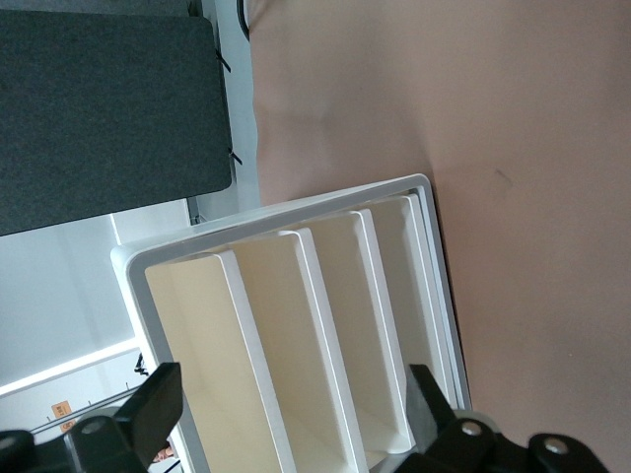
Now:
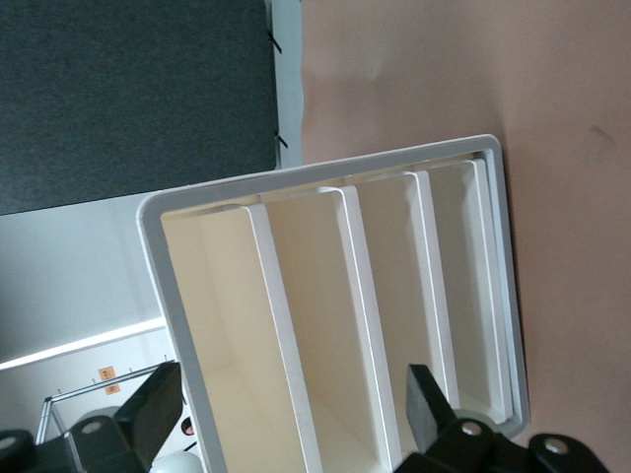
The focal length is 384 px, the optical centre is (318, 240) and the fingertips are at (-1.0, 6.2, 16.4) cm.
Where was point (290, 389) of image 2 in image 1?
[264, 407]
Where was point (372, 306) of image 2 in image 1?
[330, 328]
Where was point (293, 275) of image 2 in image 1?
[261, 307]
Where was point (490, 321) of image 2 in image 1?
[432, 329]
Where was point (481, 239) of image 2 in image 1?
[420, 261]
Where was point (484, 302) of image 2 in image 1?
[426, 313]
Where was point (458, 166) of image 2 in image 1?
[396, 200]
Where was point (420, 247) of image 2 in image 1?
[368, 273]
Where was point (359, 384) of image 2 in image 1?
[324, 397]
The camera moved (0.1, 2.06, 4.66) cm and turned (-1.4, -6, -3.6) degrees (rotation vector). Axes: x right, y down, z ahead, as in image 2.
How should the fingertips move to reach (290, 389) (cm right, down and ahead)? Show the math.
Match in image 1: (264, 407)
Lens distortion: small
With the camera's turn undone = (264, 407) rotated by (1.4, 6, 3.6) degrees = (295, 392)
Parallax in x = 295 − 290 = 5 px, too small to triangulate
Depth by eye ≈ 26.8 cm
Right of the camera = (x − centre x) × depth / focal length = (290 − 318) × 26.8 / 384 = -2.0 cm
Down from the camera = (y − centre y) × depth / focal length = (389 − 240) × 26.8 / 384 = 10.4 cm
From the fingertips = (right, down, depth) − fingertips = (-2.0, 10.4, 26.8) − (-1.0, 6.2, 16.4) = (-1.0, 4.2, 10.4) cm
Between the fingers? no
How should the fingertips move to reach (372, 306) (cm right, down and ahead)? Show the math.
Match in image 1: (330, 328)
Lens distortion: small, but the point shifts too little to triangulate reliably
Depth by eye ≈ 28.1 cm
Right of the camera = (x − centre x) × depth / focal length = (372 − 318) × 28.1 / 384 = 4.0 cm
Down from the camera = (y − centre y) × depth / focal length = (306 − 240) × 28.1 / 384 = 4.8 cm
From the fingertips = (right, down, depth) − fingertips = (4.0, 4.8, 28.1) − (-1.0, 6.2, 16.4) = (5.0, -1.4, 11.7) cm
Between the fingers? no
